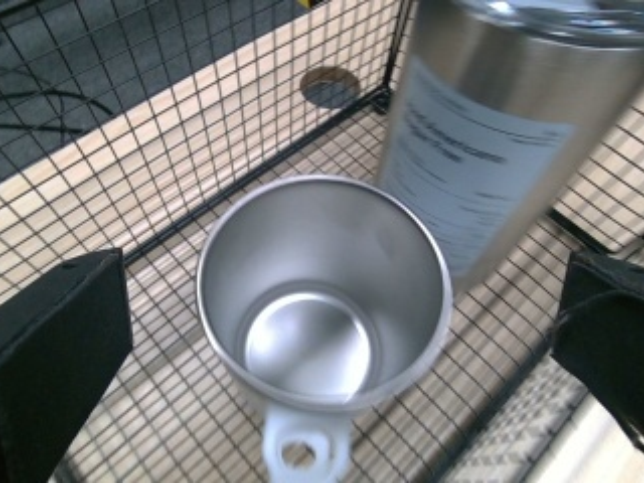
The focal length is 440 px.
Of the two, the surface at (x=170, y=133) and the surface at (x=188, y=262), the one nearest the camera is the surface at (x=188, y=262).
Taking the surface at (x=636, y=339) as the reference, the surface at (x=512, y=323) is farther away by 0.19 metres.
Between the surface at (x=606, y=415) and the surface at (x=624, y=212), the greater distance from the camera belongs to the surface at (x=624, y=212).
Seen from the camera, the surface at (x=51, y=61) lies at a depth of 1.24 metres.
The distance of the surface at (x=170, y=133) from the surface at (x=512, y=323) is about 0.26 metres.
